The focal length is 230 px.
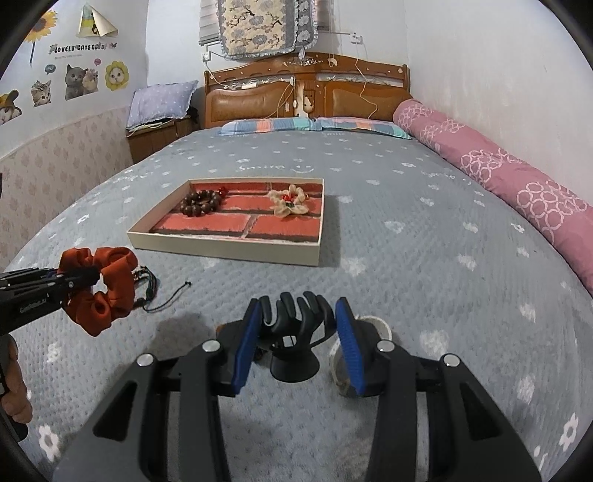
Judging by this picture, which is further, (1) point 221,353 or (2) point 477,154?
(2) point 477,154

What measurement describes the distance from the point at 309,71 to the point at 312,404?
209.3 centimetres

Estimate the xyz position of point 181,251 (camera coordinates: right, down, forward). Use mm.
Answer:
(-179, 13, 321)

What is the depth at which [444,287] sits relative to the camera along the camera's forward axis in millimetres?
254

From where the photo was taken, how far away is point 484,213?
422mm

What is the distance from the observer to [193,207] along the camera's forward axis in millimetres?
414

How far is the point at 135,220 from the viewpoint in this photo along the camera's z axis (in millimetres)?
422

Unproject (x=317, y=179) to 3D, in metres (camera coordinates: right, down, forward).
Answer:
(0.043, -0.136, 0.474)

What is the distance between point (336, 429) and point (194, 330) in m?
0.174

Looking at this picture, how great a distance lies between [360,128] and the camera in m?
1.320

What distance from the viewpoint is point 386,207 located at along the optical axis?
0.441 meters

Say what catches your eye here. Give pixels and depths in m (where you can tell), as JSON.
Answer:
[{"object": "black hand-shaped stand", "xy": [294, 326], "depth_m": 0.111}, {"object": "scrunchie", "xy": [111, 281], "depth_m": 0.145}, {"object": "white strap", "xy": [387, 327]}]

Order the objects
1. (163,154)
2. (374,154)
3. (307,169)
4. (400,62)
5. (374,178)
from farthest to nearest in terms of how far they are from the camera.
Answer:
1. (400,62)
2. (163,154)
3. (374,154)
4. (307,169)
5. (374,178)

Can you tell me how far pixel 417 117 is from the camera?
121.3 centimetres

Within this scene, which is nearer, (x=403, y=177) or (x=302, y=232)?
(x=302, y=232)

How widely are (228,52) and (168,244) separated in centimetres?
200.6

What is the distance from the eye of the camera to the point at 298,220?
15.72 inches

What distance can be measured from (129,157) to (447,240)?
7.770 feet
